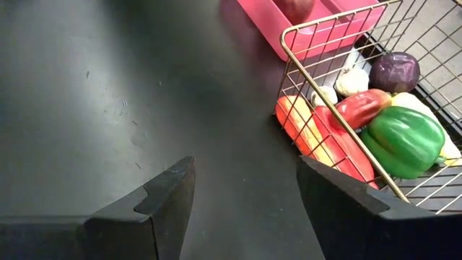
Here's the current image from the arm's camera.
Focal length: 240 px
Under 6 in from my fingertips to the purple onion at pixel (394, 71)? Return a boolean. false
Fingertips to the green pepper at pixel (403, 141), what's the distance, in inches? About 9.5 in.
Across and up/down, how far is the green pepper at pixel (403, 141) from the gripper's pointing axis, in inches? Move 7.3 in right and 2.0 in down.
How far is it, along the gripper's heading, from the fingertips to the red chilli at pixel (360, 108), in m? I'd say 0.193 m.
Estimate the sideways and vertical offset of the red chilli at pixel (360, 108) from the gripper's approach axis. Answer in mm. Move 156 mm right and 26 mm down.
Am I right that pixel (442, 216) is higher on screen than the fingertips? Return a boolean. False.
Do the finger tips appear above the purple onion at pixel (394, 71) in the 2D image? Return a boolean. False.
